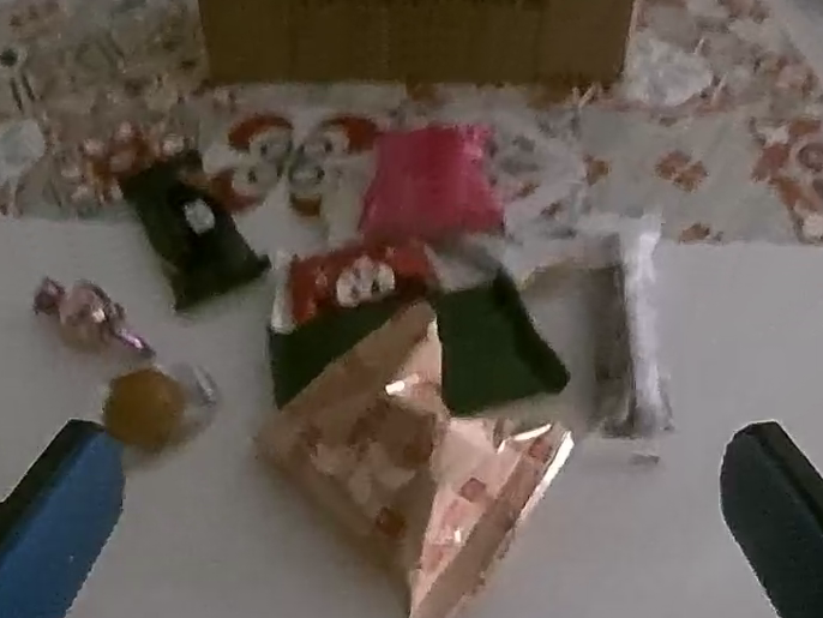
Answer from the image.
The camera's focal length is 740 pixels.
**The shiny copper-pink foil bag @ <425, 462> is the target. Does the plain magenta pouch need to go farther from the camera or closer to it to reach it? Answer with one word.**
closer

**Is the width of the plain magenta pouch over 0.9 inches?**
yes

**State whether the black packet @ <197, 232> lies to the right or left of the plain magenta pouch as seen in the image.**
left

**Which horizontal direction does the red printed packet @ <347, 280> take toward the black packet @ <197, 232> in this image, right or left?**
left

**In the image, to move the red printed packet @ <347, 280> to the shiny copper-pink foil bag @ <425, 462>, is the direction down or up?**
down

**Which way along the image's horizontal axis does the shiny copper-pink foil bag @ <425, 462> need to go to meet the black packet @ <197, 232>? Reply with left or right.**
left

